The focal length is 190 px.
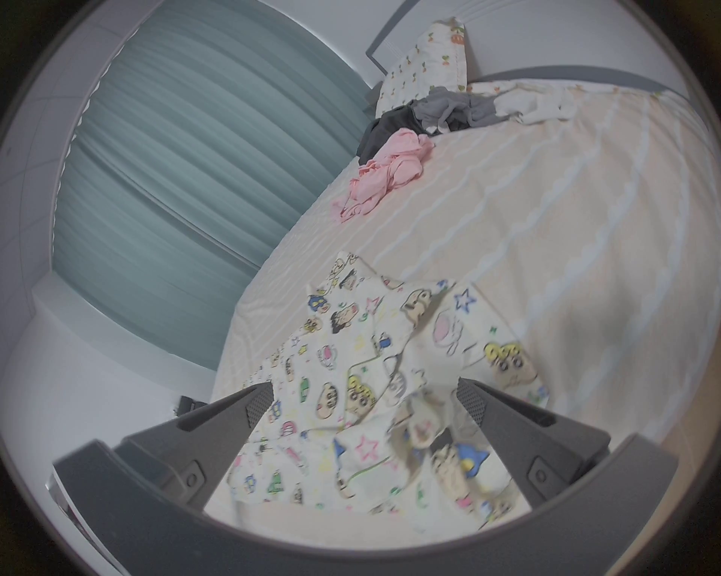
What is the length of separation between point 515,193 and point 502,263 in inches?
4.44

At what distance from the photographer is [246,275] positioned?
5.097 ft

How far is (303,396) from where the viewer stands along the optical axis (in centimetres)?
28.1

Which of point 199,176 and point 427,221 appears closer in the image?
point 427,221

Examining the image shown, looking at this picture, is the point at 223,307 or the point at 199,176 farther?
the point at 223,307

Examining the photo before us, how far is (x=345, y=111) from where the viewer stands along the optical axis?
1.16 meters

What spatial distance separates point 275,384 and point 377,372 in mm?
282

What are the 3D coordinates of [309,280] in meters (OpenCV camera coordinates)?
(-0.141, -0.022, 0.530)

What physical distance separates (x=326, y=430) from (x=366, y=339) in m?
0.13

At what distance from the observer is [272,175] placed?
1.23 metres

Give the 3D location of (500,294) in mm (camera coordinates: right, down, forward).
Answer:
(139, 6, 166)

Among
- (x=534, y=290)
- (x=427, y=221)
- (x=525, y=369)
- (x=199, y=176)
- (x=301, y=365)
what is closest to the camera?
(x=525, y=369)

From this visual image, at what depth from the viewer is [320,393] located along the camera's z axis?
26.7 cm

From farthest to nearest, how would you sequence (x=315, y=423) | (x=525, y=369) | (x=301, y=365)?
(x=301, y=365), (x=315, y=423), (x=525, y=369)

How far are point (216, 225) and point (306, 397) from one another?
5.174ft

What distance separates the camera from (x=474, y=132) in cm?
32.2

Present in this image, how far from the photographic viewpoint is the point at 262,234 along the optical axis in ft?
4.69

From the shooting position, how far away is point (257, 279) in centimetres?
122.0

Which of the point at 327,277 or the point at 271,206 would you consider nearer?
the point at 327,277

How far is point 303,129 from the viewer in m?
1.11

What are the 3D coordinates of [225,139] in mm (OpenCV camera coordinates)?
(-937, -1040, 971)

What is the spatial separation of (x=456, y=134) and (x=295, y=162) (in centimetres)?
124.2

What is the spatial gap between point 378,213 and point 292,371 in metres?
0.39
